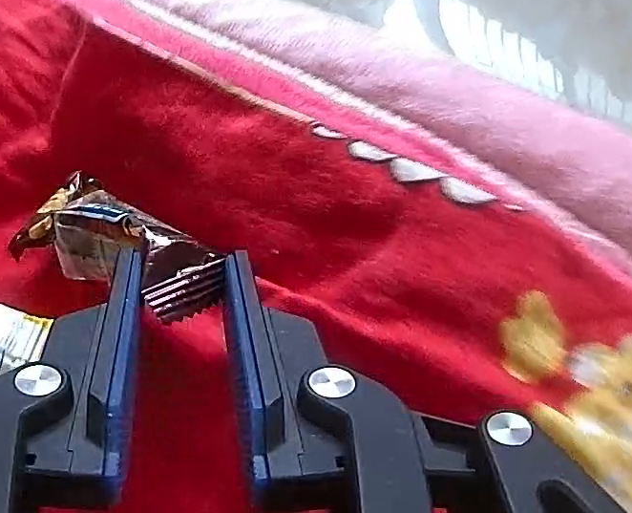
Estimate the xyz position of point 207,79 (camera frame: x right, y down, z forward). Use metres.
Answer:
(-0.030, -0.049, 0.157)

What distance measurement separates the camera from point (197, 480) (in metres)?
0.114

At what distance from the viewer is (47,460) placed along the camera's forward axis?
69 millimetres

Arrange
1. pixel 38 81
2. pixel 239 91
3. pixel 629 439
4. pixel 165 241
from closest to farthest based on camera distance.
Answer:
pixel 629 439 < pixel 165 241 < pixel 239 91 < pixel 38 81

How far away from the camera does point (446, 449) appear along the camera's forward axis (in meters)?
0.082

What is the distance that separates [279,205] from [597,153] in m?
0.084

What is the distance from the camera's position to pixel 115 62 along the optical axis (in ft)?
0.536

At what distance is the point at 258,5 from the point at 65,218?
0.366 ft

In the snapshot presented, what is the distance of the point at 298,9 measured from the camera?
19.4cm

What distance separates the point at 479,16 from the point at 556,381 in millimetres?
810

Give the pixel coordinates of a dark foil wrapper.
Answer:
(110, 233)

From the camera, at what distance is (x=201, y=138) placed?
153mm

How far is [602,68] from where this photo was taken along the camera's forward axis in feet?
2.322

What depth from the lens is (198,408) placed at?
0.123 m

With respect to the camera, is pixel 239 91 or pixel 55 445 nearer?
pixel 55 445

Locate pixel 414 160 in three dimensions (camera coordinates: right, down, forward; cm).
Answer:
(2.4, -2.3, 14.1)

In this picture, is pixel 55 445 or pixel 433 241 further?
pixel 433 241

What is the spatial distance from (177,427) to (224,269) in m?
0.036
